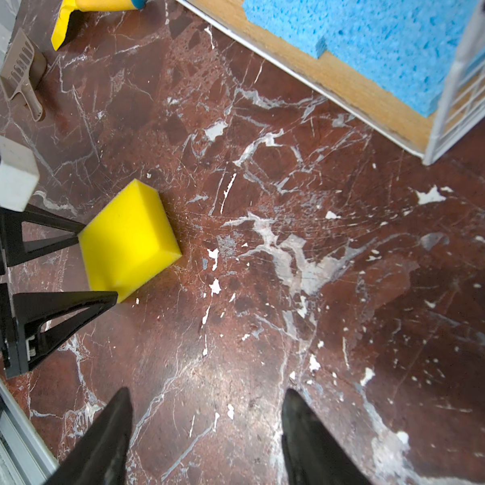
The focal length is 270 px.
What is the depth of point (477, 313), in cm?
13.4
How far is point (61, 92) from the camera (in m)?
0.392
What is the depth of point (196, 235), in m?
0.230
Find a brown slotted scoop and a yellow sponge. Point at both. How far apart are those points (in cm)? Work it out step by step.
Brown slotted scoop: pixel (25, 78), depth ≈ 41.1 cm
Yellow sponge: pixel (128, 241), depth ≈ 23.0 cm
Offset in the image plane ≈ 30.8 cm
Depth offset = 41.1 − 23.0 = 18.1 cm
Distance = √(offset in the image plane² + depth offset²) = √(30.8² + 18.1²) = 35.7 cm
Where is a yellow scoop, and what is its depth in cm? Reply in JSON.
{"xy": [57, 37], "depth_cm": 39.4}
